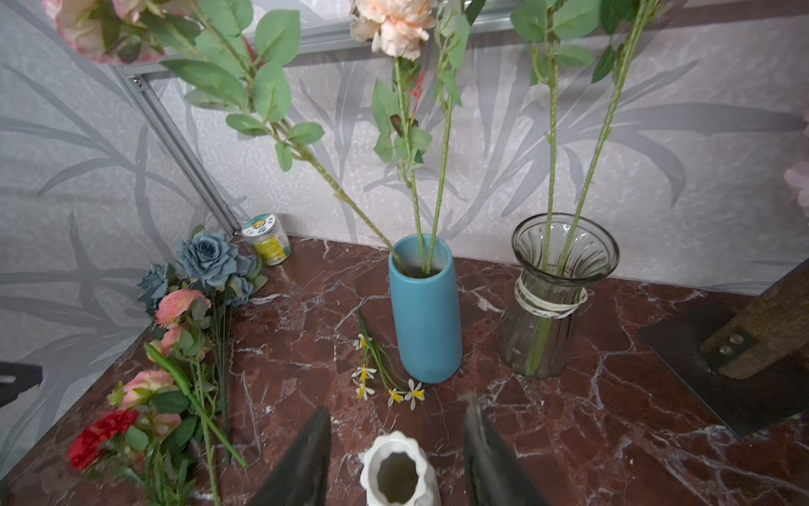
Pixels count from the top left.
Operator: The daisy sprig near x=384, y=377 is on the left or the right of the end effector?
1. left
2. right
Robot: 1. left
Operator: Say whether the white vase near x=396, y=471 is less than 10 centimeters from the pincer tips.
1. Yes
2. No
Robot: 2. No
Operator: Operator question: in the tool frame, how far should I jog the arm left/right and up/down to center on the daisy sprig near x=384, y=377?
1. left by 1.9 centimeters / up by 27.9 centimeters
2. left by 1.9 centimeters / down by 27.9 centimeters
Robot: 2. left by 1.9 centimeters / down by 27.9 centimeters
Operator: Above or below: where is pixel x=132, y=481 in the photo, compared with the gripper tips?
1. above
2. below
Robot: 2. below
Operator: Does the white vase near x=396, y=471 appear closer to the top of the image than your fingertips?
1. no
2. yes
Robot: 1. no
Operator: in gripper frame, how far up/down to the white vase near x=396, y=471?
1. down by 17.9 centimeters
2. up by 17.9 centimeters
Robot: 1. down by 17.9 centimeters
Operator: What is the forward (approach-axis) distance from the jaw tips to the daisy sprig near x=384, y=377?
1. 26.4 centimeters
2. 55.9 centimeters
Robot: 1. 26.4 centimeters
